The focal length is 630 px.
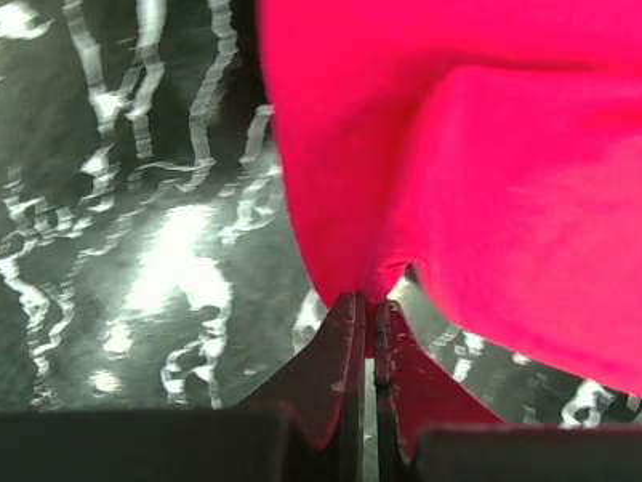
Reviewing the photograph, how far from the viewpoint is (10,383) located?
0.744 ft

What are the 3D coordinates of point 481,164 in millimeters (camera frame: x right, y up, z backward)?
(60, 29, -231)

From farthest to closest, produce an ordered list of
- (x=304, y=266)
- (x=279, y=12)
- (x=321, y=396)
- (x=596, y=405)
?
1. (x=596, y=405)
2. (x=304, y=266)
3. (x=279, y=12)
4. (x=321, y=396)

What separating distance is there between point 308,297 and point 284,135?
6.7cm

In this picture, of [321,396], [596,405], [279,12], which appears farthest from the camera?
[596,405]

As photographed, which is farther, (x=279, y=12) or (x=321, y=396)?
(x=279, y=12)

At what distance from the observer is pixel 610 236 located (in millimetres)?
264

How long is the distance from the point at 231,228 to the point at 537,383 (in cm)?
17.5

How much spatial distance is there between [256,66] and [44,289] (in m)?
0.10

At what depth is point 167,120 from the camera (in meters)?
0.21

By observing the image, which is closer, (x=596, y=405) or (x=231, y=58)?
(x=231, y=58)

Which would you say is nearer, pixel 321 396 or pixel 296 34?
pixel 321 396

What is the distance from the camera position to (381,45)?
0.21 metres

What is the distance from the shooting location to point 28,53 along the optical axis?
19.5cm

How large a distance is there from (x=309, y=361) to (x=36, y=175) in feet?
0.47

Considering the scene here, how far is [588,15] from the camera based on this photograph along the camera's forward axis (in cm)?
22.5

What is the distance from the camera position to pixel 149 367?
24.0 cm

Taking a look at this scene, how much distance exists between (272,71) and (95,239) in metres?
0.08

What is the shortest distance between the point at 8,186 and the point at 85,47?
0.165 feet

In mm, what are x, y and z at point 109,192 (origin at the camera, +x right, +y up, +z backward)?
(-70, 16, -215)

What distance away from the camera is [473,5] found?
0.21 meters

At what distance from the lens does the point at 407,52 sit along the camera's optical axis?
0.21m

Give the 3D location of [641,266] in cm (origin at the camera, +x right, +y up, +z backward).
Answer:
(15.1, -1.2, -28.0)
